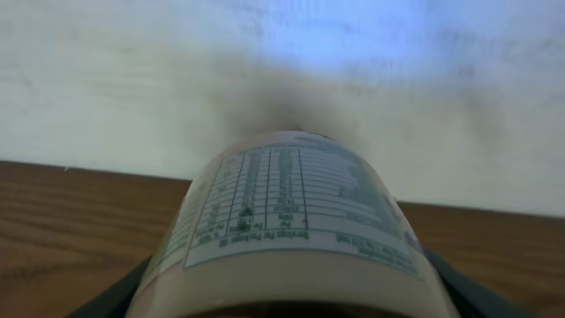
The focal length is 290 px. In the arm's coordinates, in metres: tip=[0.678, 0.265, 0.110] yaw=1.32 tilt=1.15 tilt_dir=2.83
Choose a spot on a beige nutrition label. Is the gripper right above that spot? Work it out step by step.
Beige nutrition label: at (295, 200)
Going straight down, the gripper lands at: (279, 263)
Offset right in the picture ≈ -0.002 m
Offset up in the picture ≈ 0.000 m
Picture right, in the arm's axes = (cos(yaw), sin(yaw)) = (cos(1.32), sin(1.32)) = (0.248, 0.969)
Picture up, in the arm's axes = (-sin(yaw), cos(yaw)) = (-0.969, 0.248)
Move = offset right · picture right + offset up · picture up = -0.002 · (0.248, 0.969) + 0.000 · (-0.969, 0.248) = (0.000, -0.002) m
New position = tip + move = (0.678, 0.265) + (0.000, -0.002) = (0.678, 0.263) m
Length of the move = √(0.000² + (-0.002)²) = 0.002 m
Lined up (within 0.02 m)? 0.002 < 0.02, so yes
